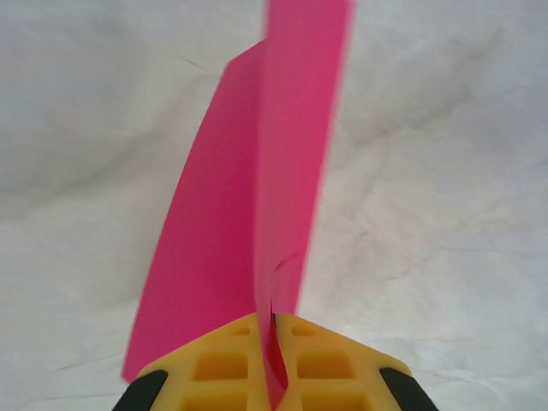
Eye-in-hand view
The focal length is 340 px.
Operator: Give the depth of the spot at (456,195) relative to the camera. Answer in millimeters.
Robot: roughly 324 mm
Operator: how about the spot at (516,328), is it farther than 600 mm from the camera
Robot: no
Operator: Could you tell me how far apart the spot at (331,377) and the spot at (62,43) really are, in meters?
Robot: roughly 0.286 m
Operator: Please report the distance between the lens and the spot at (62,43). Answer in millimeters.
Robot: roughly 244 mm
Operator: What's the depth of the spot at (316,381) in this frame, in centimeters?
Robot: roughly 6.0 cm
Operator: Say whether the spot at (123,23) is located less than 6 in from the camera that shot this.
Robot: no
